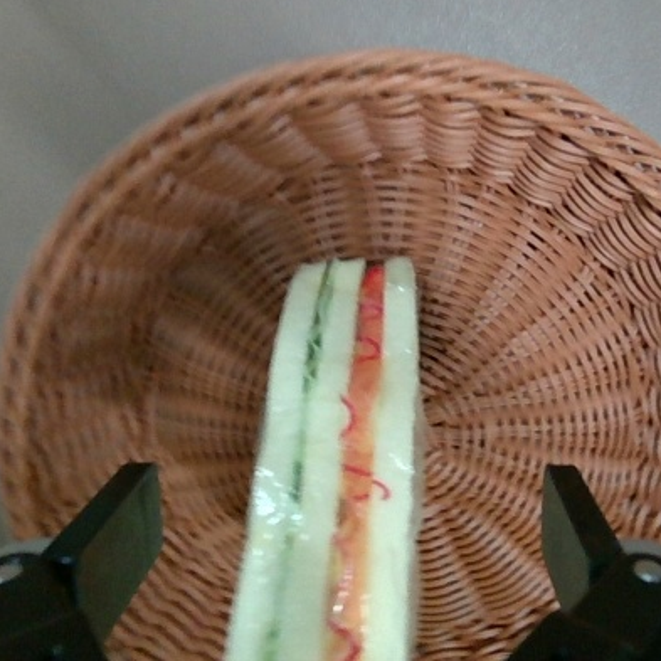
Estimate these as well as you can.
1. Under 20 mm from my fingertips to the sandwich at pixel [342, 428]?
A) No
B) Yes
A) No
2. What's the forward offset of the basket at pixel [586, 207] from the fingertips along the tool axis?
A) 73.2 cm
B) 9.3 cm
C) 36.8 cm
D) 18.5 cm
B) 9.3 cm
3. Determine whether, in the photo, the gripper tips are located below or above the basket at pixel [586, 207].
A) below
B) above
A) below
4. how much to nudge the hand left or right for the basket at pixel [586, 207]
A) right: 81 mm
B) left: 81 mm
A) right: 81 mm
